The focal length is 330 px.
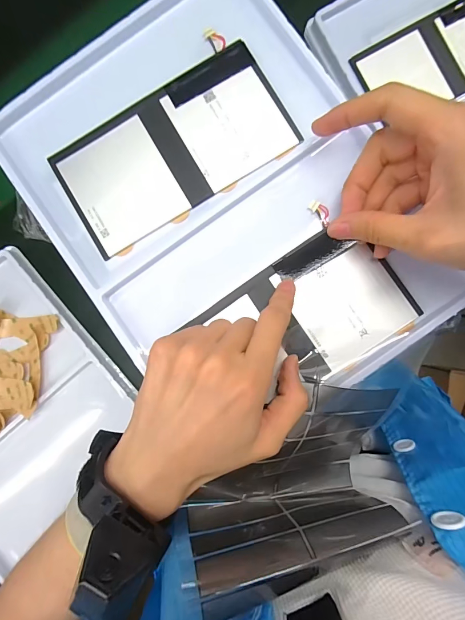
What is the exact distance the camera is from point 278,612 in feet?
0.69

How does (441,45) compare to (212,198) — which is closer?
(212,198)

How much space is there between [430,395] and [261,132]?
12.65 inches

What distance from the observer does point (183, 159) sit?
25.1 centimetres

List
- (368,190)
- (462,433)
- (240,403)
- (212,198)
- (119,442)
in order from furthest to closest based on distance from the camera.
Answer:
(462,433) > (212,198) > (368,190) > (119,442) > (240,403)

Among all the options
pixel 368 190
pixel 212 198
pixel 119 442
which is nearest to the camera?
pixel 119 442

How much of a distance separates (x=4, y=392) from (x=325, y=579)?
356 millimetres

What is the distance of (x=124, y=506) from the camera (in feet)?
0.61

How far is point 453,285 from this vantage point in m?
0.24

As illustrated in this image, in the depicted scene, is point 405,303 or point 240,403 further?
point 405,303

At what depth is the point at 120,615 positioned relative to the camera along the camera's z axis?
0.15 metres

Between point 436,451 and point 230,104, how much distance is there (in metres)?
0.34

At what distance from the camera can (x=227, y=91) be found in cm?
25.3

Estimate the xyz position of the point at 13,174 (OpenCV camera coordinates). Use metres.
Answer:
(-0.165, -0.102, 0.251)

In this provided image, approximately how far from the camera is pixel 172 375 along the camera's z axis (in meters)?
0.19

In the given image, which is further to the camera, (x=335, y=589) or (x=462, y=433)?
(x=462, y=433)

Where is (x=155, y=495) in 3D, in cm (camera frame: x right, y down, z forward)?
(-4.5, 10.9, 19.3)

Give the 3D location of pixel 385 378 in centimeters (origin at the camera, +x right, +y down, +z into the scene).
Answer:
(19.6, 8.8, 42.8)

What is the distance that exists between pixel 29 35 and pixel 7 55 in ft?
0.16

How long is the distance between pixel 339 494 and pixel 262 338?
170 millimetres

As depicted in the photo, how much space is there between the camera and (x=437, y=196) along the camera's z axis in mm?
187

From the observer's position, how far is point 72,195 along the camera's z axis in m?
0.25

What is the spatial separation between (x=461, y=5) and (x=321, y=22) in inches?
5.99
